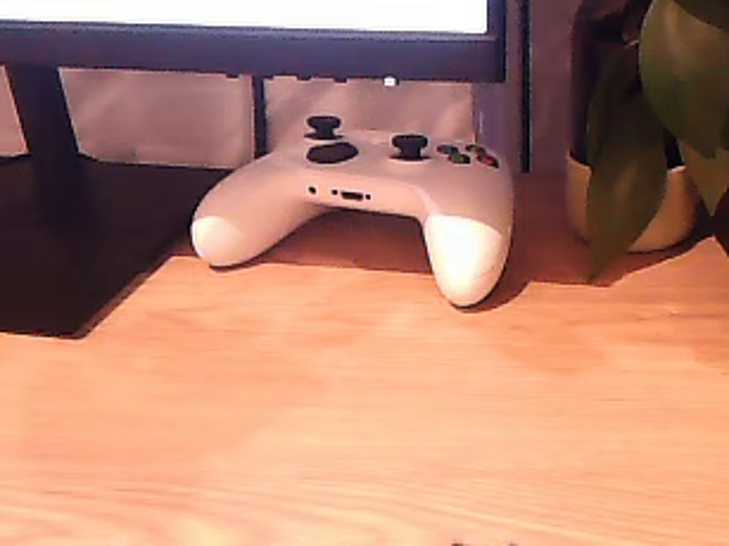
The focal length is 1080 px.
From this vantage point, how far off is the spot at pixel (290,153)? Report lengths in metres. roughly 0.543 metres
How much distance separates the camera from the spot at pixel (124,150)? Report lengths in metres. roughly 0.666 metres
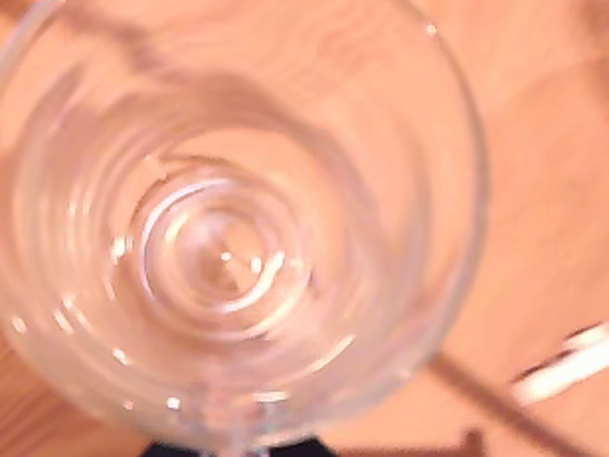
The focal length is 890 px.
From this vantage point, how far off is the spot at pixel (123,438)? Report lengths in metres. roughly 0.264 metres
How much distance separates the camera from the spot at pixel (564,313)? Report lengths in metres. roughly 0.283 metres
